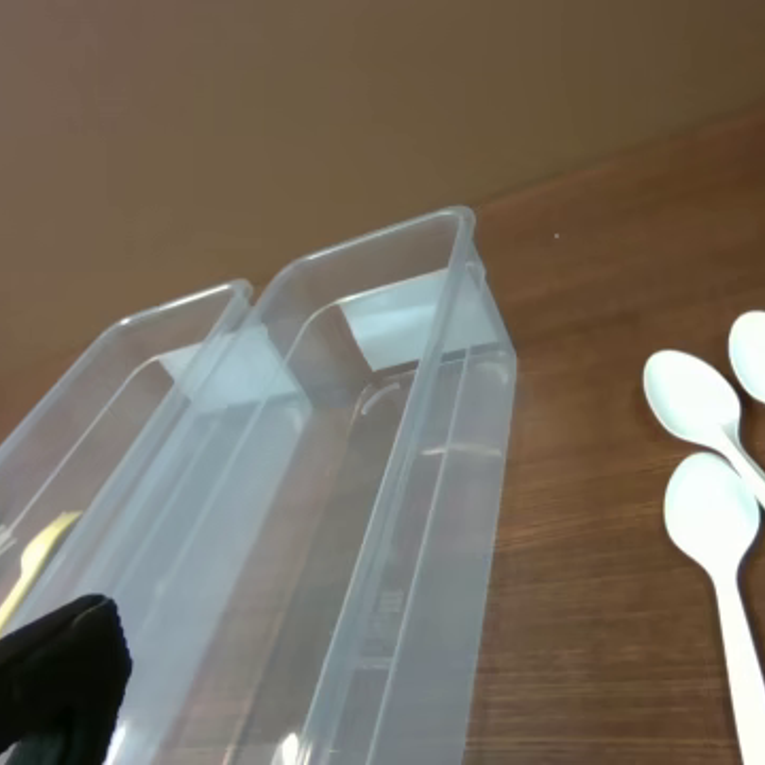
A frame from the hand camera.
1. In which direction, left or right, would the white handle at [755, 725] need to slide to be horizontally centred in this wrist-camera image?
left
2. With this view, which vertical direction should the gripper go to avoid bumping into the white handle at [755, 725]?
up
